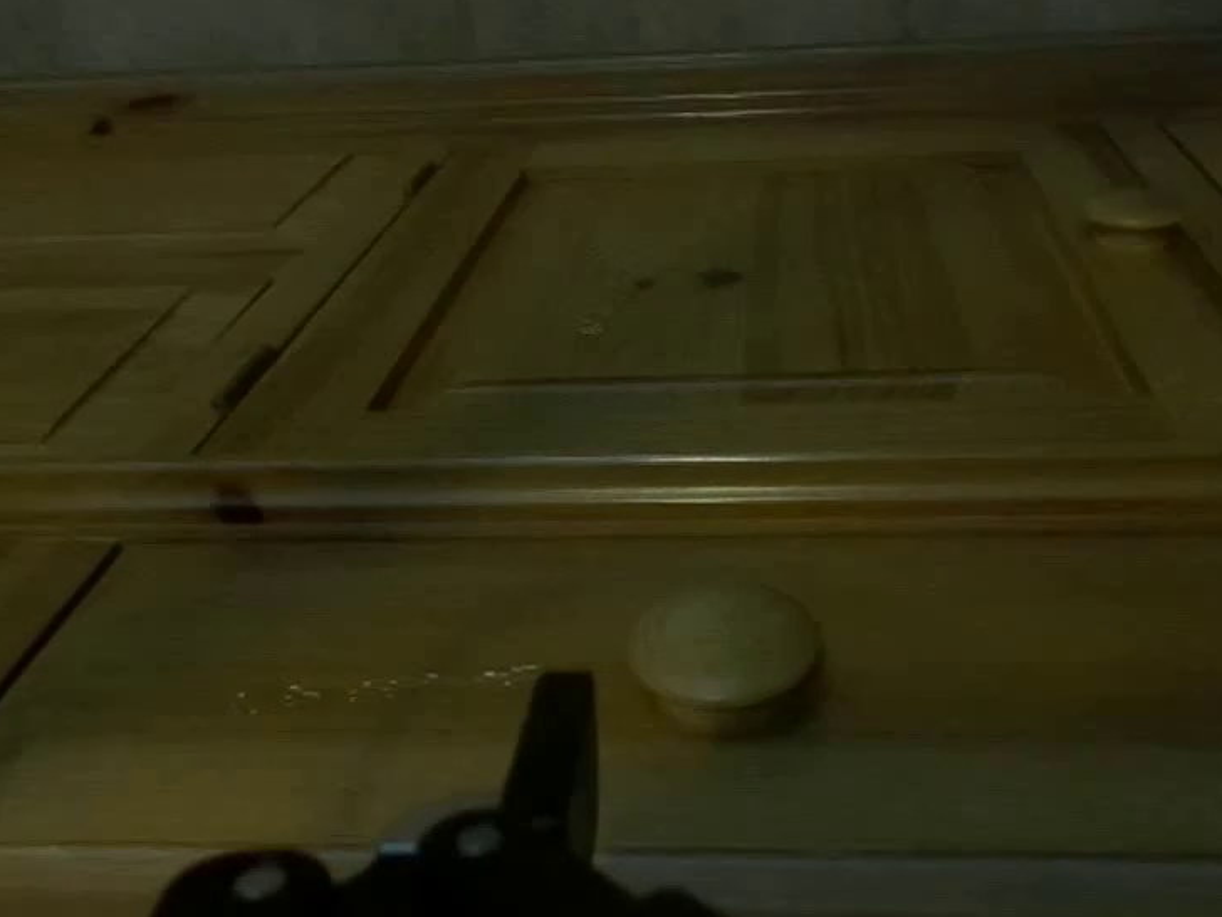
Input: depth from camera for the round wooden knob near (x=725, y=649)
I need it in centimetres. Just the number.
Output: 28.8
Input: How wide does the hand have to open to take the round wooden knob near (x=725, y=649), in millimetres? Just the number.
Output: 46
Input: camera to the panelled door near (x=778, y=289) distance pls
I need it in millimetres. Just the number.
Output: 530
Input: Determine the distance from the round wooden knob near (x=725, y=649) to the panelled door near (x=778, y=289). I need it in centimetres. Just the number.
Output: 27.8
